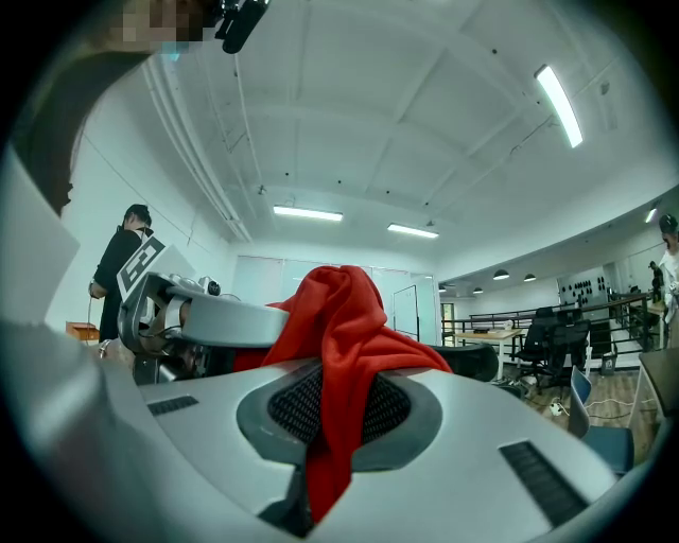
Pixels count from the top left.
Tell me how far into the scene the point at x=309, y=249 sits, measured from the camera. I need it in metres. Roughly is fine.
approximately 4.15 metres
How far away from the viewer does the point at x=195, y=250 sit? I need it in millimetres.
approximately 2424 millimetres
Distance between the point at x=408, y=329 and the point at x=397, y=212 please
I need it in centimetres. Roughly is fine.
approximately 284 centimetres
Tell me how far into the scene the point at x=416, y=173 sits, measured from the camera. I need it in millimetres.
approximately 2864 millimetres
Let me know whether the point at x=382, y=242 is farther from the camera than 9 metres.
no
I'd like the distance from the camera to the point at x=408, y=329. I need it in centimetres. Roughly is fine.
approximately 311 centimetres
